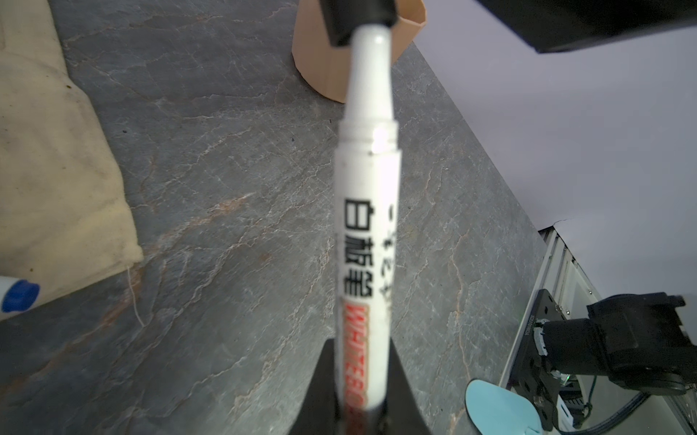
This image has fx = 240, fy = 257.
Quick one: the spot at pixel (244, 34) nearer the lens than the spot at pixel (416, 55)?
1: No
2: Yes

2

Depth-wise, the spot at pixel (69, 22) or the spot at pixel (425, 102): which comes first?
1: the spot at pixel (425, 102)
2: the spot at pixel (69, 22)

2

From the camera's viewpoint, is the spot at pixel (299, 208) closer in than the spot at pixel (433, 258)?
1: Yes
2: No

1

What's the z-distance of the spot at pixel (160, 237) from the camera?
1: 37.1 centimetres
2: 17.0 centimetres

2

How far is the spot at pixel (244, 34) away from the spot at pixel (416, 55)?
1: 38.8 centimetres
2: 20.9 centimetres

1

